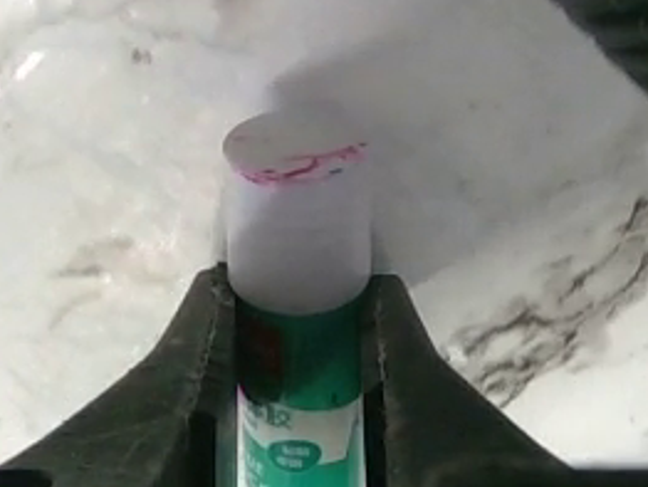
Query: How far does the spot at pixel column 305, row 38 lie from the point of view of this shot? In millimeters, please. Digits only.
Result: 133
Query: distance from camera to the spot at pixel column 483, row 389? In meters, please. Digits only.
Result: 0.168
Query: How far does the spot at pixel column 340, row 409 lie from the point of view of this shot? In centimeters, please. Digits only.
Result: 14.3
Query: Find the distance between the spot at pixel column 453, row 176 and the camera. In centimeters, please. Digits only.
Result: 14.4
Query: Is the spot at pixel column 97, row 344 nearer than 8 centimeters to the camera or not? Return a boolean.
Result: false
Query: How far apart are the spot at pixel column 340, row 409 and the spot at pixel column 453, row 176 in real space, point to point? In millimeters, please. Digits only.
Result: 38
